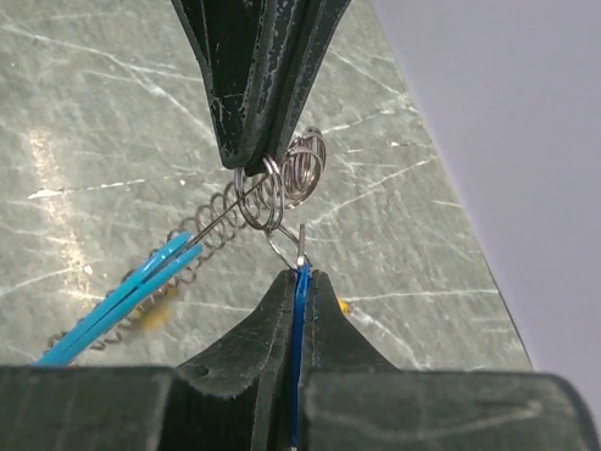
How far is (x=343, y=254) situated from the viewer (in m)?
0.635

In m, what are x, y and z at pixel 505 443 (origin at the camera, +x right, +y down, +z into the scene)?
(0.013, 0.014, 0.030)

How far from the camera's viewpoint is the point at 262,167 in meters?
0.127

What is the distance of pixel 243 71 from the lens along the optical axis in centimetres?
11.5

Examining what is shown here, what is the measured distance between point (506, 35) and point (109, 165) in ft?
1.867

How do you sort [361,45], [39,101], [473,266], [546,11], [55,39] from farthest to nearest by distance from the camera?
1. [361,45]
2. [473,266]
3. [546,11]
4. [55,39]
5. [39,101]

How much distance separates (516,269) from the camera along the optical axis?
2.437 ft

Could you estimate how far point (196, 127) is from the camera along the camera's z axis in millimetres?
592

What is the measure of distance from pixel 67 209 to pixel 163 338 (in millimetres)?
161

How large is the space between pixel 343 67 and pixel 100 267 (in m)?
0.488

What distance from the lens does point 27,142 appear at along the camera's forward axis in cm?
48.9

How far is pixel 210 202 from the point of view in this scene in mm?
555

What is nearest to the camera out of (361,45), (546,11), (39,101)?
(39,101)

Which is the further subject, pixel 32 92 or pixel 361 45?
pixel 361 45

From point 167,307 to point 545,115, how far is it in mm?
560

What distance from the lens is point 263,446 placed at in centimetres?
6.1

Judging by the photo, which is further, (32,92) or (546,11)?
(546,11)

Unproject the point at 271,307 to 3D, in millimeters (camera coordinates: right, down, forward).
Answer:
(-7, 19, 112)

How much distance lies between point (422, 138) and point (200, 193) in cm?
41.3

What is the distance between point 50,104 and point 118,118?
6.9cm

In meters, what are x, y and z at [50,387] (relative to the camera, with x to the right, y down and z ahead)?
(-0.018, 0.012, 0.035)

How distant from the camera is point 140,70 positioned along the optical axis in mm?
582

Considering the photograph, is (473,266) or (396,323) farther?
(473,266)
